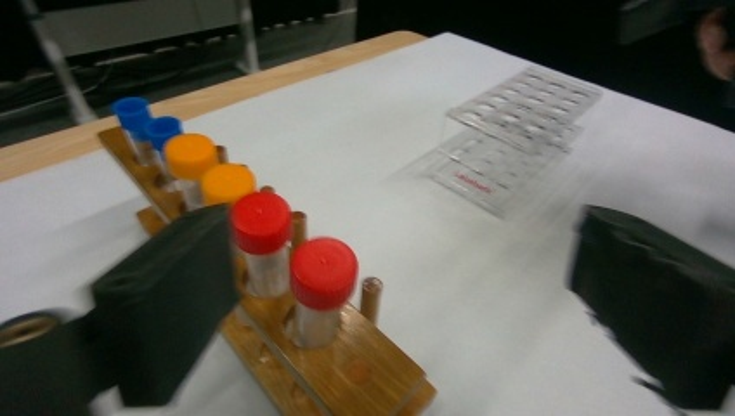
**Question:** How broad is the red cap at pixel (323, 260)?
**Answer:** 20 millimeters

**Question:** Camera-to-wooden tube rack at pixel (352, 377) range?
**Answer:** 136 millimeters

